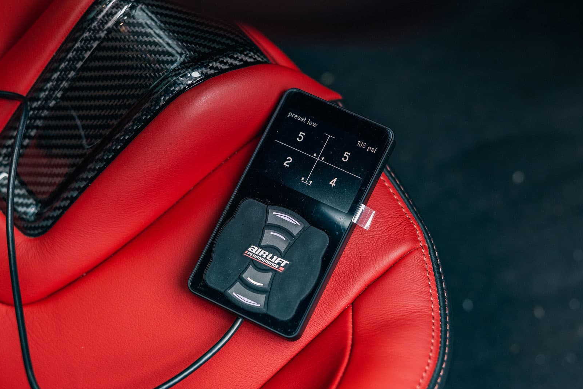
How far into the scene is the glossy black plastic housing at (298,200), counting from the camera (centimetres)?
Maybe 35.8 centimetres.
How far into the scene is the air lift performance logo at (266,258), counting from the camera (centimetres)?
Maybe 35.2 centimetres.
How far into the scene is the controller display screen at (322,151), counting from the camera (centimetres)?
Maybe 36.3 centimetres.
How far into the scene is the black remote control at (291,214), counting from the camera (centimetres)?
Maybe 35.6 centimetres.
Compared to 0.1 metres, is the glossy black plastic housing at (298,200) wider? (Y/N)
N
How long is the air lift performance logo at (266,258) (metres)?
0.021 metres.
